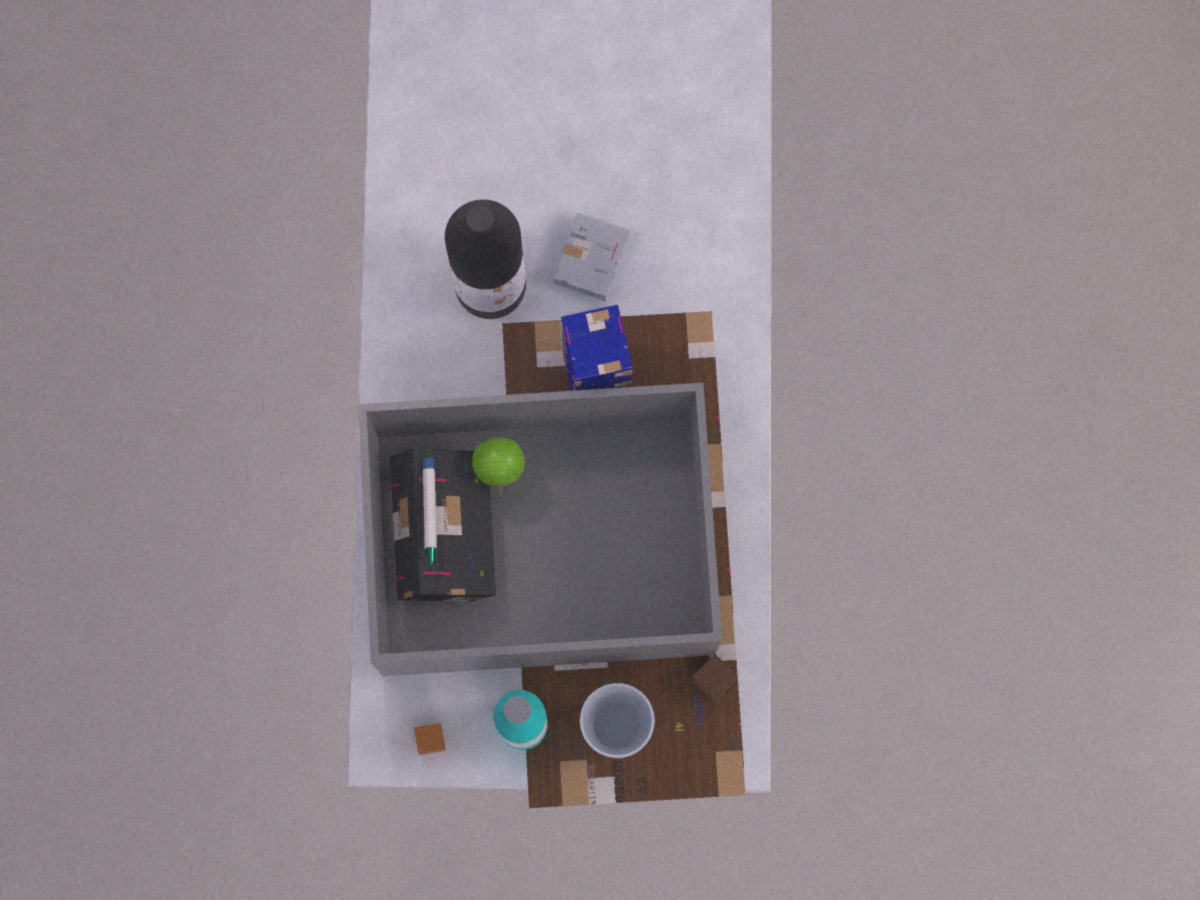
Please give distance of the box @ 455,528 from the block @ 714,677. [metres]
Answer:
0.35 meters.
Need depth of point 218,577 from the camera. [metres]
Answer:
4.00 meters.
Say the depth of the box @ 455,528. [metres]
Answer:
3.10 meters.
What's the camera depth reading for the block @ 714,677? [metres]
Answer:
3.11 meters.
What's the camera depth reading for the cup @ 617,720? [metres]
Answer:
3.13 meters.
What's farther from the viewpoint: point 646,408 or point 956,749?
Answer:
Point 956,749.
I'd like the distance from the camera to point 720,870. [metres]
Answer:
3.93 meters.
